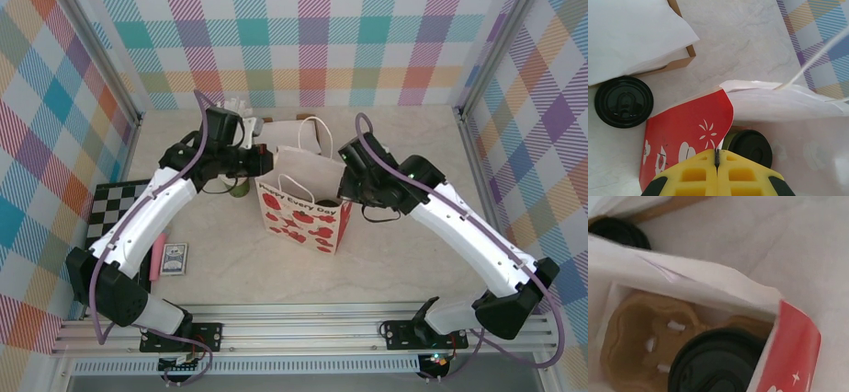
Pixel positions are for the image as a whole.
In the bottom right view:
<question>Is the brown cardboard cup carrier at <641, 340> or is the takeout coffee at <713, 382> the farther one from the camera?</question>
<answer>Between the brown cardboard cup carrier at <641, 340> and the takeout coffee at <713, 382>, the one lying at greater depth is the brown cardboard cup carrier.</answer>
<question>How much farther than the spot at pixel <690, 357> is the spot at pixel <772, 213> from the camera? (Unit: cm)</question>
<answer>Compared with the spot at pixel <690, 357>, the spot at pixel <772, 213> is farther from the lens by 13.6 cm.</answer>
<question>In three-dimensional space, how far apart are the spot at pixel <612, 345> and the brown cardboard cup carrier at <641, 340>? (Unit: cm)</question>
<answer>The straight-line distance between the spot at pixel <612, 345> and the brown cardboard cup carrier at <641, 340> is 3.2 cm.</answer>
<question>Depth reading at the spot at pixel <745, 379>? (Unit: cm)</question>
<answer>Along the camera's viewing axis, the spot at pixel <745, 379> is 21.4 cm out.</answer>
